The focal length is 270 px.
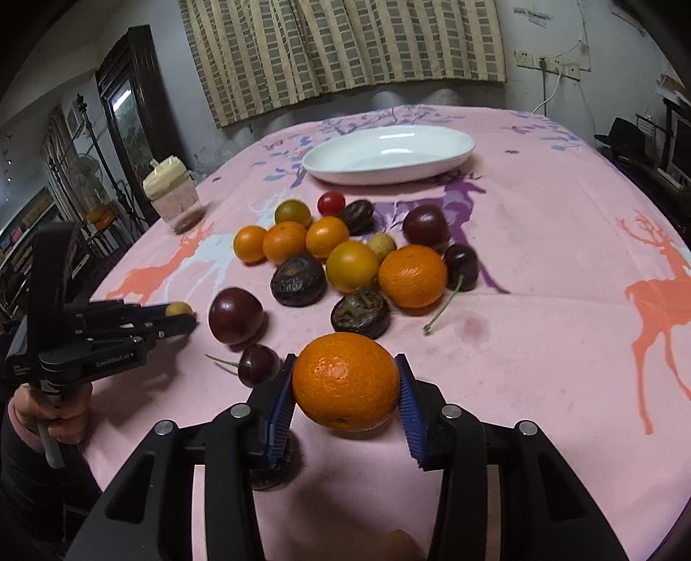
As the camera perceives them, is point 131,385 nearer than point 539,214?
Yes

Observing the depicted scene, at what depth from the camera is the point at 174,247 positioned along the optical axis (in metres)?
0.35

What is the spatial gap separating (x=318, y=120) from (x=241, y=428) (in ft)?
4.45

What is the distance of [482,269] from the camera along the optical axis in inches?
7.14

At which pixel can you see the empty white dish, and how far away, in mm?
(464,153), 264 mm

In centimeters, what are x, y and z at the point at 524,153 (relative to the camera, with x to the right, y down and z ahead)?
(28.2, -22.4, 31.1)

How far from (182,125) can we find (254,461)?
1902 millimetres

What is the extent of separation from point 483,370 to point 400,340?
0.05 meters

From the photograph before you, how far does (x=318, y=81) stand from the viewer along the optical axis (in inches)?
33.50

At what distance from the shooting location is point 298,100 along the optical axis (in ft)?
2.94

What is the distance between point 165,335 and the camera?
177mm

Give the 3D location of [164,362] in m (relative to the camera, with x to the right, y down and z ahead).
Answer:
(-0.160, 0.060, 0.187)

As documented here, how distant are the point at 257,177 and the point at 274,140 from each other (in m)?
0.30

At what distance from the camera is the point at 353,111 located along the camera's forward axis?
3.363ft

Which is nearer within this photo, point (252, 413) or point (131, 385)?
point (252, 413)

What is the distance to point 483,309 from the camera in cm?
15.5

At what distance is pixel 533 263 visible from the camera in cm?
17.0

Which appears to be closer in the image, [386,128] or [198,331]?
[198,331]

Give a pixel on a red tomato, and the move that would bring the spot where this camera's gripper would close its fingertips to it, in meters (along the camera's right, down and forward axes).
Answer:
(331, 203), offset (-0.017, -0.132, 0.139)
